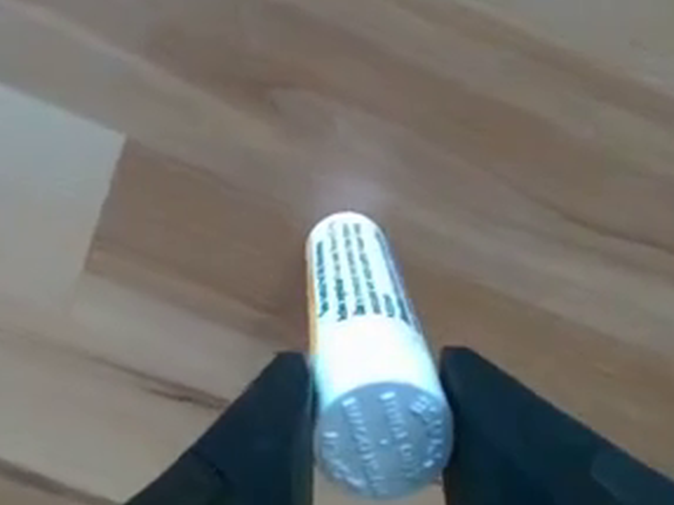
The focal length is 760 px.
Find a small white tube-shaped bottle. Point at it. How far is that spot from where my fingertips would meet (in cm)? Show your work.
Where the fingertips would meet: pixel (380, 383), depth: about 10.9 cm
Small white tube-shaped bottle: pixel (381, 442), depth: about 9.0 cm
Forward = object depth - fingertip depth = 9.0 - 10.9 = -1.9 cm
Right of the fingertips: about -0.2 cm
Down from the fingertips: about 0.4 cm
Distance = sqrt(forward^2 + right^2 + down^2) = sqrt((-1.9)^2 + (-0.2)^2 + 0.4^2) = 2.0 cm
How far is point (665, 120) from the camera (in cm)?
15.6
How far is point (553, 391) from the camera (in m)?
0.178
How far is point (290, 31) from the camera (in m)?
0.152
